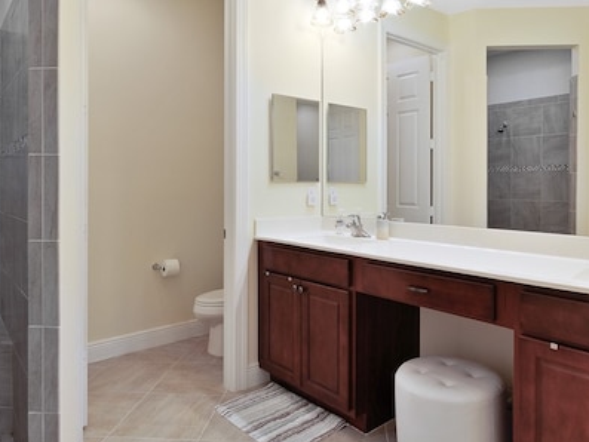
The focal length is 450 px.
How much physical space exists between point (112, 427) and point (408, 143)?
1.98 m

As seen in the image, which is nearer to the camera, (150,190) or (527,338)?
(527,338)

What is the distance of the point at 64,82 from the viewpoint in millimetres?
1610

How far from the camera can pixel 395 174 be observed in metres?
2.42

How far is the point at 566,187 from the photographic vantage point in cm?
175

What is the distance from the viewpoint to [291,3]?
101 inches

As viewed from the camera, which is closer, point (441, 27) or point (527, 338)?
point (527, 338)

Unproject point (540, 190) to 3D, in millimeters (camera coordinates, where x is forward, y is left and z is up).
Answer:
(1826, -1020, 128)

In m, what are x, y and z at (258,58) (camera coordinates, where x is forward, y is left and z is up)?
(2.42, 0.19, 0.89)

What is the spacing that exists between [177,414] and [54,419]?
2.37ft

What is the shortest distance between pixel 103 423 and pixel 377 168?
1.87m

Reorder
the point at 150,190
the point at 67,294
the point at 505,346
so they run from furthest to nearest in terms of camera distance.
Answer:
the point at 150,190 → the point at 505,346 → the point at 67,294

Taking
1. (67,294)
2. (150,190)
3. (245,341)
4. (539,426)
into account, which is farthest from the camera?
(150,190)

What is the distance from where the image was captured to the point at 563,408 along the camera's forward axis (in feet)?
4.35

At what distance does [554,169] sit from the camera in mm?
1781

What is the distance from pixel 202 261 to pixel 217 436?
5.02 ft

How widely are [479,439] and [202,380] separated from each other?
5.17 ft

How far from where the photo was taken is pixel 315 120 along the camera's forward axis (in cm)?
268

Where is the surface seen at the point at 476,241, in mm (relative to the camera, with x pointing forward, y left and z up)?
(2044, -837, -88)

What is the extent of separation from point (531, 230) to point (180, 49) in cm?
256

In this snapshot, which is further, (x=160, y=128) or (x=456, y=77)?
(x=160, y=128)

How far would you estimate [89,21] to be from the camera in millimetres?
2779

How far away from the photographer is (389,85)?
2427 mm
